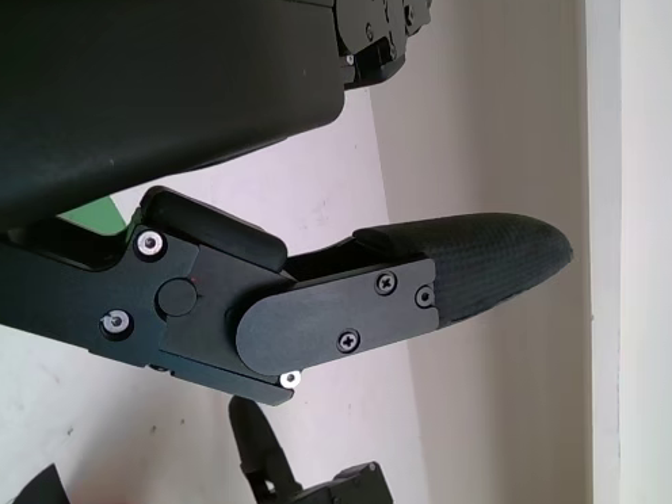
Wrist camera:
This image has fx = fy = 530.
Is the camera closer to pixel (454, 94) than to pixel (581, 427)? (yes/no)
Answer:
Yes.
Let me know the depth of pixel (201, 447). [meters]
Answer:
0.289 m.
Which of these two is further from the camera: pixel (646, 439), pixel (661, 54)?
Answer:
Pixel (646, 439).
